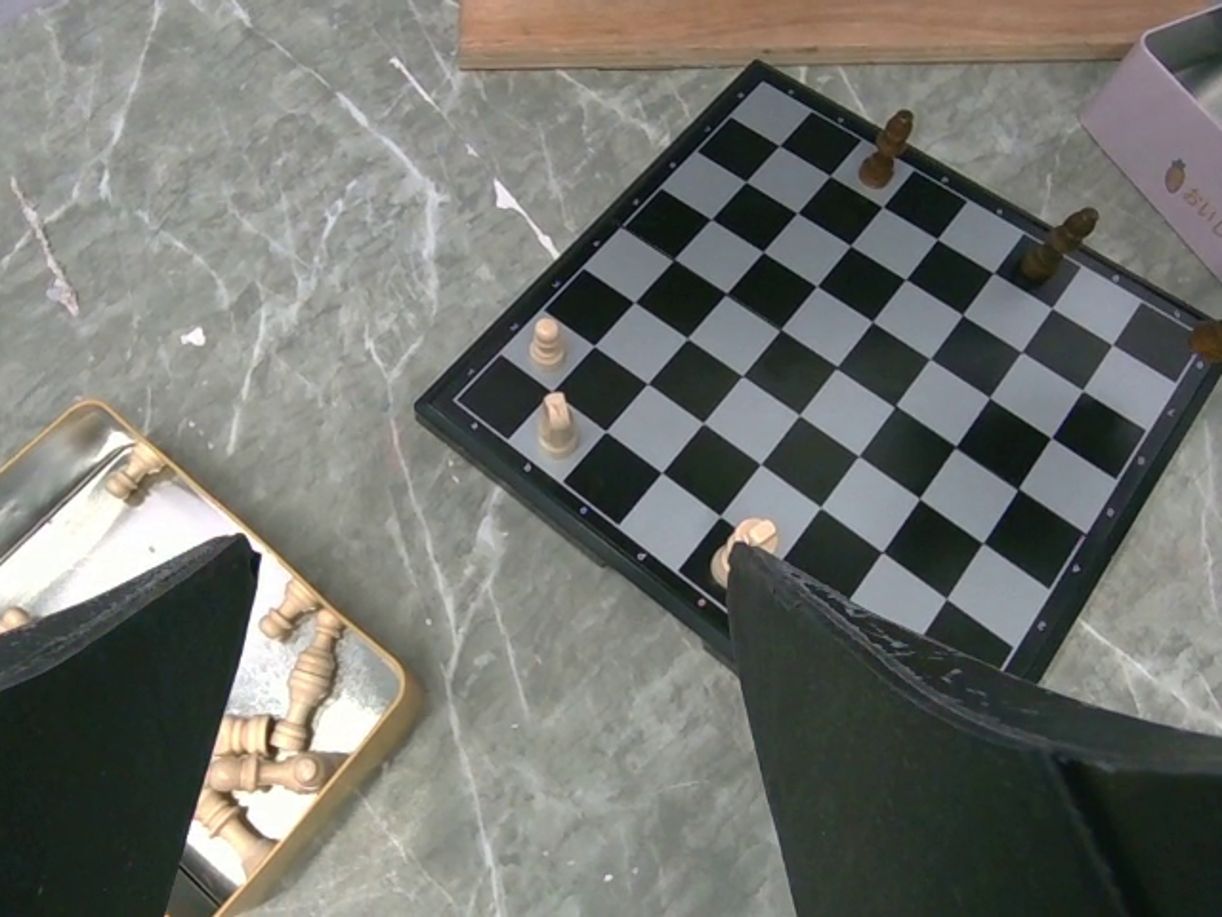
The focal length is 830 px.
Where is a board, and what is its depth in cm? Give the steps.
Pixel: (829, 381)
Endpoints: (566, 252), (1102, 569)
Apparent size = √((1102 - 566)² + (569 - 252)²) = 623 px
True size ≈ 28.0 cm
Distance from the camera = focal length · true size / apparent size = 830 · 28.0 / 623 = 37.3 cm
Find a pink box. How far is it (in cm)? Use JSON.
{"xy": [1205, 119], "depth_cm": 39.8}
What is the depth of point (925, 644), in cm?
9.7
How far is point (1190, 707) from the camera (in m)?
0.34
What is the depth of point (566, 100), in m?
0.47
